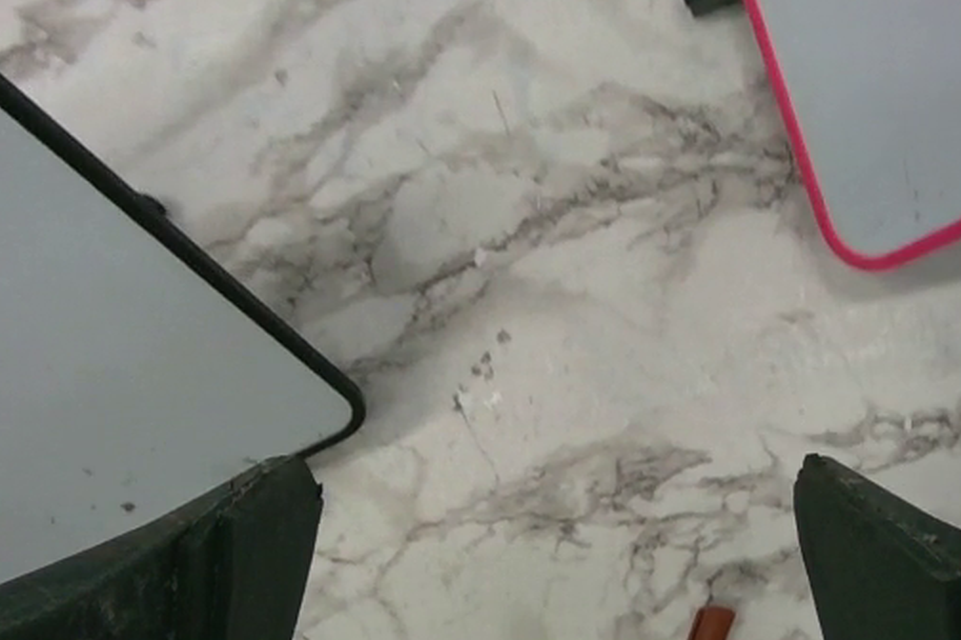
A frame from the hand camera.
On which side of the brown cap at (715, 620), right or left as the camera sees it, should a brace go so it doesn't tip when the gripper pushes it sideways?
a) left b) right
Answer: b
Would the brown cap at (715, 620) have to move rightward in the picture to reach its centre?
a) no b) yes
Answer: a
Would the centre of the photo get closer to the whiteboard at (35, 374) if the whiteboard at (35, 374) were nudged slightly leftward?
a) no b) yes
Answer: a
